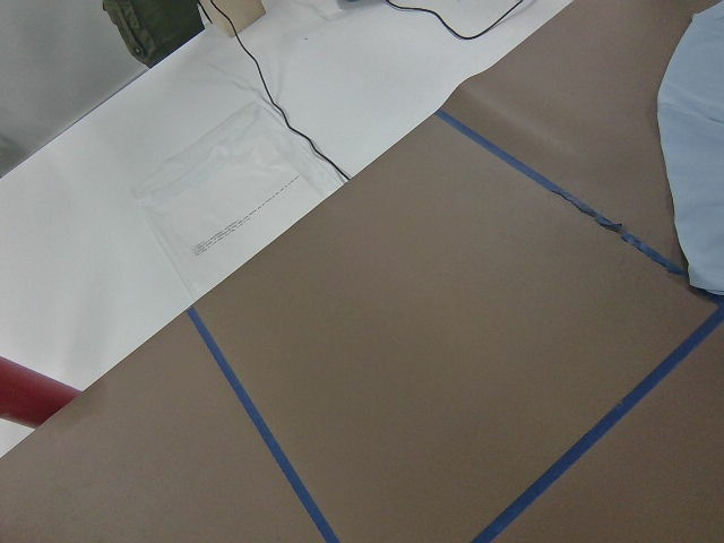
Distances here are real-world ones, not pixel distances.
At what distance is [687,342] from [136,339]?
27.34 inches

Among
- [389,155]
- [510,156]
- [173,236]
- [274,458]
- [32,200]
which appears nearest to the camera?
[274,458]

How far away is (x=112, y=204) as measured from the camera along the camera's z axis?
3.071 ft

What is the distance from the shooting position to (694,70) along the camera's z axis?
0.609 m

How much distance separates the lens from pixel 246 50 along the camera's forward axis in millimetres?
1053

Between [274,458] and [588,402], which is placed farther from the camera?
[274,458]

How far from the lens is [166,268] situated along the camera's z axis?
0.824 meters

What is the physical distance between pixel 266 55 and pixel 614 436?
35.59 inches

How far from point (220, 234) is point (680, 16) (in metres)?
0.697

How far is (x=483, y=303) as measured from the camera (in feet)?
1.769

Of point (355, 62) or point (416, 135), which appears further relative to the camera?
point (355, 62)

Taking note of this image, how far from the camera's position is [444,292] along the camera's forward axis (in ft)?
1.831

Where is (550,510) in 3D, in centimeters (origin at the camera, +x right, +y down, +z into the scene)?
(15.5, 19.5, 43.4)

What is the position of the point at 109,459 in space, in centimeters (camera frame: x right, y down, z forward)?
(-27.4, 20.1, 56.9)

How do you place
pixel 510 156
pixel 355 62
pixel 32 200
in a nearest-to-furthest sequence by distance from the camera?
pixel 510 156 < pixel 355 62 < pixel 32 200

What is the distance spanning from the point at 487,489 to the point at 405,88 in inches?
25.74

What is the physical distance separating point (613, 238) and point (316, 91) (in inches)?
23.57

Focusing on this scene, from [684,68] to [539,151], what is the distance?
0.198 meters

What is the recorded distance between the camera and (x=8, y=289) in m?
0.903

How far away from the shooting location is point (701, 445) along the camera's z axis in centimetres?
42.8

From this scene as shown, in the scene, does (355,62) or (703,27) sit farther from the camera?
(355,62)

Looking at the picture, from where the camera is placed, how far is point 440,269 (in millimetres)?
572

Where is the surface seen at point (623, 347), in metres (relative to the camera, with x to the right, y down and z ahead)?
(0.239, 0.067, 0.481)
